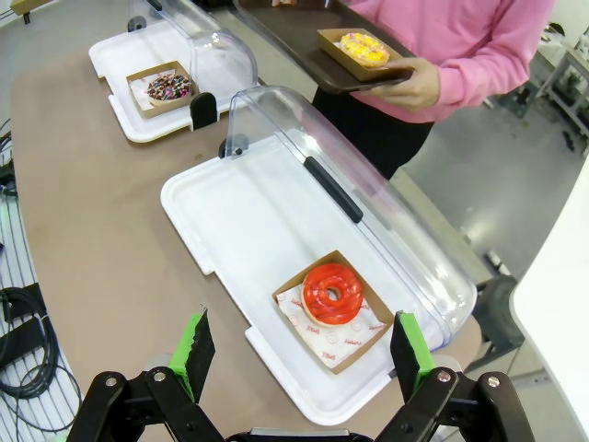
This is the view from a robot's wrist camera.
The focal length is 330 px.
depth of the brown box at (381, 310)	48.4 cm
object width the red glazed donut	8.9 cm
